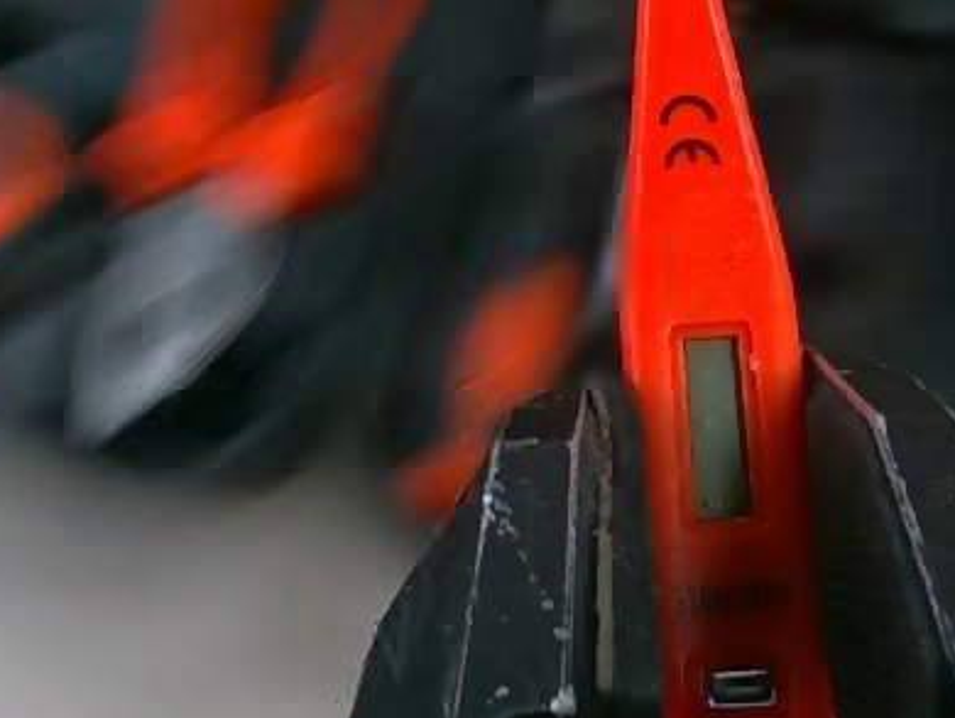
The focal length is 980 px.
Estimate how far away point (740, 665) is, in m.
0.09
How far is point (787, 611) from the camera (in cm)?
8.6
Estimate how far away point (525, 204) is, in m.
0.20
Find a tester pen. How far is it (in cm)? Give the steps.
Location: (696, 378)
Edge pixels: (626, 359), (802, 346)
Apparent span = √((802 - 626)² + (359 - 346)²) = 176 px
True span ≈ 1.7 cm
Distance = focal length · true span / apparent span = 980 · 1.7 / 176 = 9.5 cm
